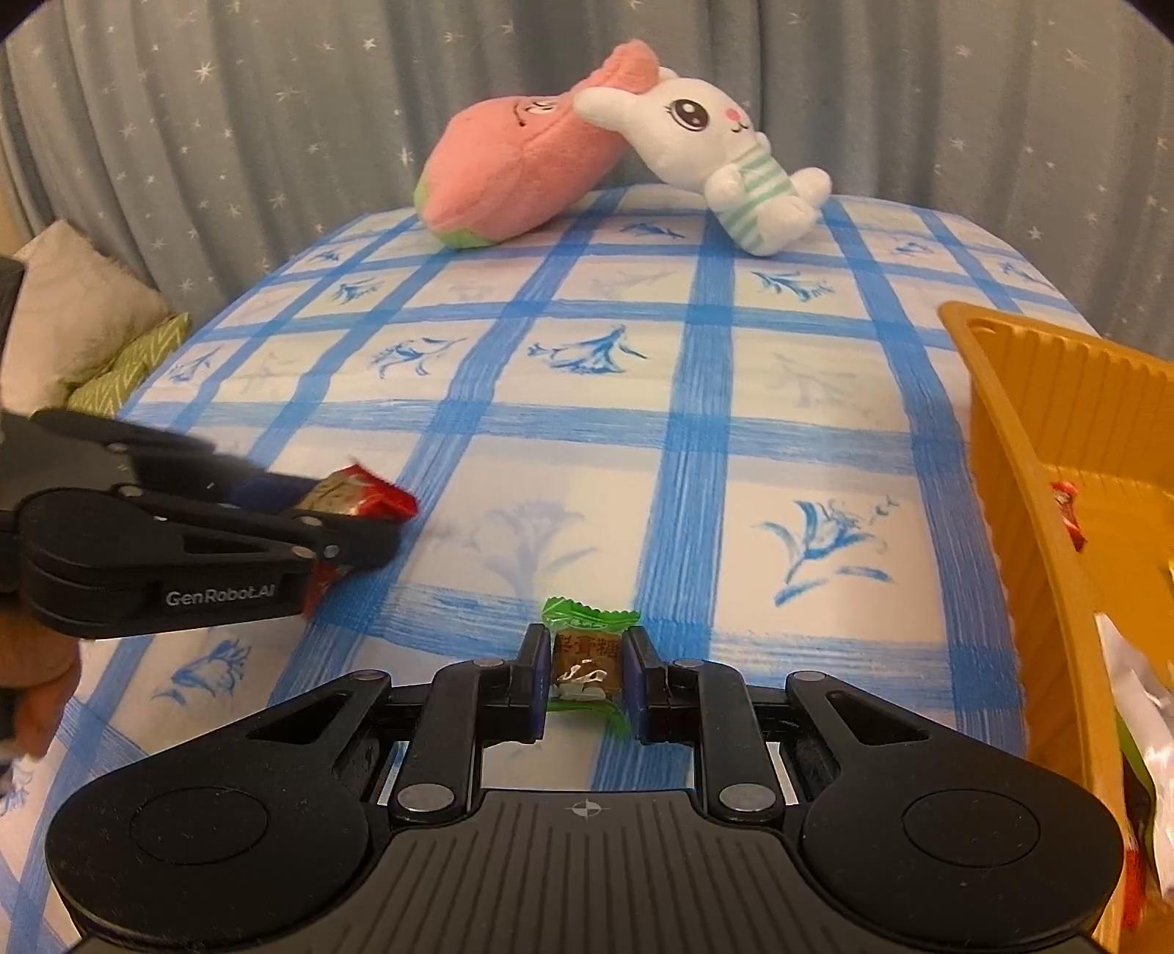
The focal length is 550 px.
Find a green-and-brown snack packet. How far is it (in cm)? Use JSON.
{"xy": [585, 680], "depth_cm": 13.2}
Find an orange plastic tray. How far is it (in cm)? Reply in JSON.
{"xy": [1049, 389], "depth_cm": 18.1}
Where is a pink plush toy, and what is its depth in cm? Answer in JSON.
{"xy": [511, 160], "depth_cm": 35.6}
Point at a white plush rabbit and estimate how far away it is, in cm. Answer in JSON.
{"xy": [690, 133], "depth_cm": 30.3}
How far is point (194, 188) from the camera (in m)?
0.68
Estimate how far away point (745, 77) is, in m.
0.44
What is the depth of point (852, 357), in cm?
26.9
